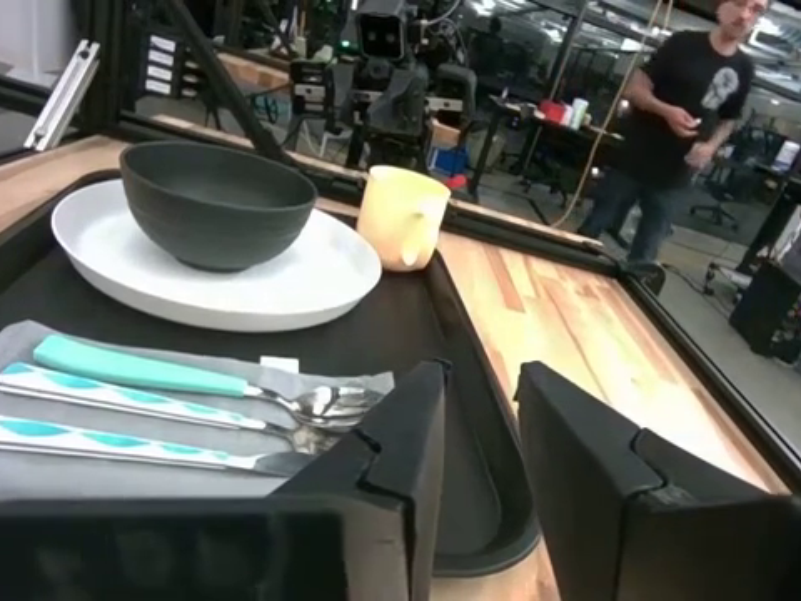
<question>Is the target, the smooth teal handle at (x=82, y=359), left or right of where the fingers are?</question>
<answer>left</answer>
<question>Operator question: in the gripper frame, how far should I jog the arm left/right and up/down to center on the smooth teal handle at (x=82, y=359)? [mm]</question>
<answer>left by 205 mm; down by 79 mm</answer>
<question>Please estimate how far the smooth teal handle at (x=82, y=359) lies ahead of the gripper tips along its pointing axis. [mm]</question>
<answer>about 169 mm</answer>
